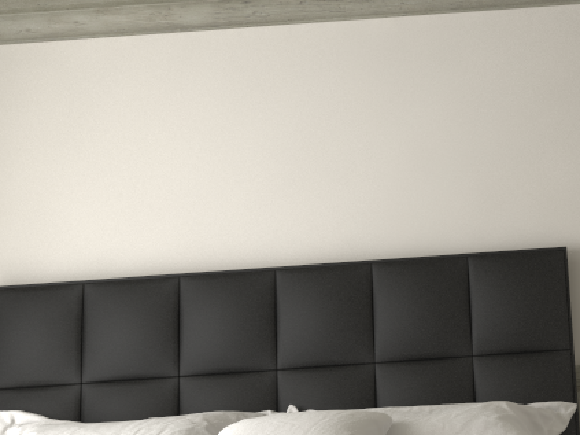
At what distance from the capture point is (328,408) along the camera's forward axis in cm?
490

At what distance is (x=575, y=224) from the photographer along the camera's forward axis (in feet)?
16.2

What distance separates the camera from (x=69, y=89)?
5.52 metres

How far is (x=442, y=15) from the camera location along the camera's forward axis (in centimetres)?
518

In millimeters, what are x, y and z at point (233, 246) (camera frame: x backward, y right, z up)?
(-5256, -226, -120)

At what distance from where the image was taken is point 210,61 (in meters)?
5.39

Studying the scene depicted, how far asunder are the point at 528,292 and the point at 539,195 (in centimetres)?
45

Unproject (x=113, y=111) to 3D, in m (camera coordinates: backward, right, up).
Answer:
(-5.46, -0.74, 0.46)

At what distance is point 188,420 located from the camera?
472 cm

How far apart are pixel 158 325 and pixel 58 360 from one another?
1.39 feet

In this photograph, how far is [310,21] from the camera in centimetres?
530

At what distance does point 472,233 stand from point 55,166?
71.5 inches

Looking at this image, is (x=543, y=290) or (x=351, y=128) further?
(x=351, y=128)

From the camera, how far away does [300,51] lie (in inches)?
209

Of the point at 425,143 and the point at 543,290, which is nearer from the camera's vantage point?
the point at 543,290

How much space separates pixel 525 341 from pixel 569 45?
1291mm

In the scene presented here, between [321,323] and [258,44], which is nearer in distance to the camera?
[321,323]

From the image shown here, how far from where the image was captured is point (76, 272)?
540 cm

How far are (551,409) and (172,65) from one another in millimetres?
2217

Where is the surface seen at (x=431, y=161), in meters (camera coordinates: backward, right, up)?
(-5.11, 0.59, 0.24)

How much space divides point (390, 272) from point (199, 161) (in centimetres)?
98
